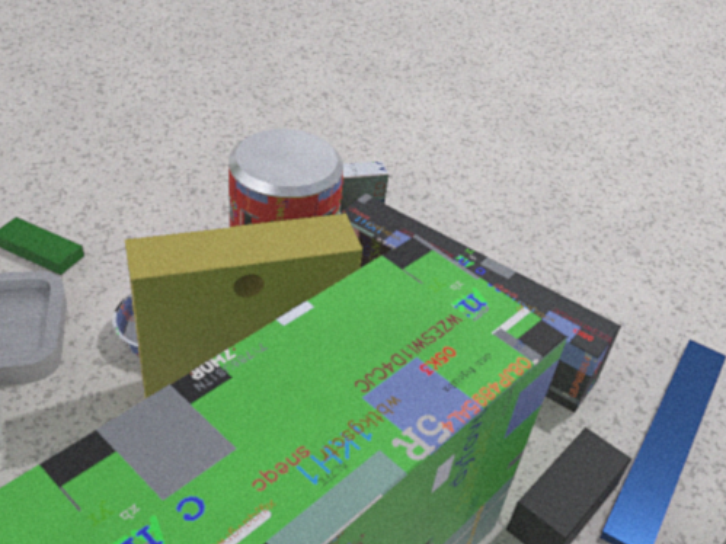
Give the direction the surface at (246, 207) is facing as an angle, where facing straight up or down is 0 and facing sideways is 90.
90°

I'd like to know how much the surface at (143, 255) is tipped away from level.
0°

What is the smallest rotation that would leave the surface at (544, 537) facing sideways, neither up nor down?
0°

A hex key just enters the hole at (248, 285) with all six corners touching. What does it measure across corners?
16 millimeters

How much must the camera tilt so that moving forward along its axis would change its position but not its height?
42°

